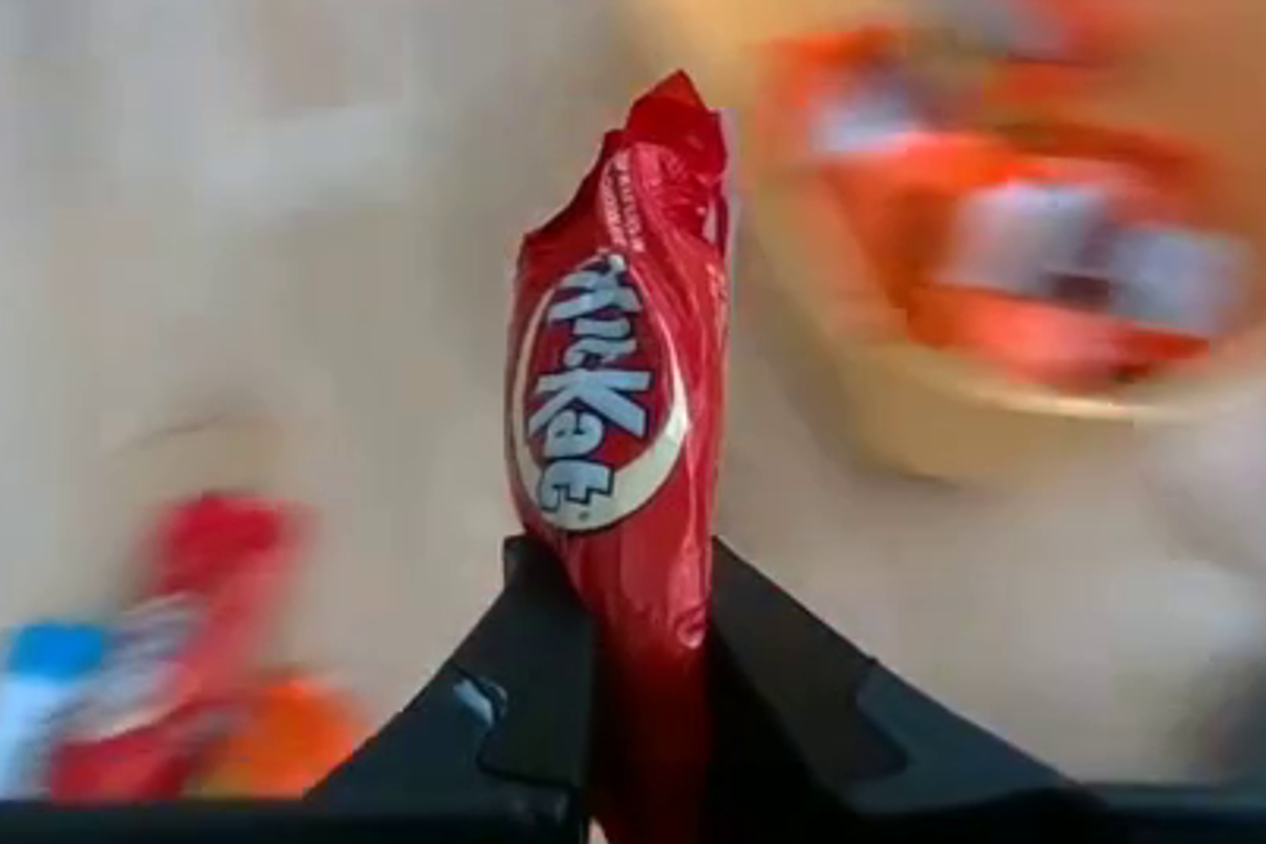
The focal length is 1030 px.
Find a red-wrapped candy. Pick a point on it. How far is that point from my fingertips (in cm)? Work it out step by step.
Where the fingertips would meet: at (647, 592), depth: about 10.9 cm
Red-wrapped candy: at (621, 285), depth: about 10.1 cm
Ahead = object depth - fingertip depth = 10.1 - 10.9 = -0.8 cm
Right of the fingertips: about -0.3 cm
Down from the fingertips: about -3.2 cm
Straight-line distance = sqrt(ahead^2 + right^2 + down^2) = sqrt((-0.8)^2 + (-0.3)^2 + (-3.2)^2) = 3.3 cm
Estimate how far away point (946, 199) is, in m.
0.236
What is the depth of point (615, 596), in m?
0.087
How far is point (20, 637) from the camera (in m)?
0.237
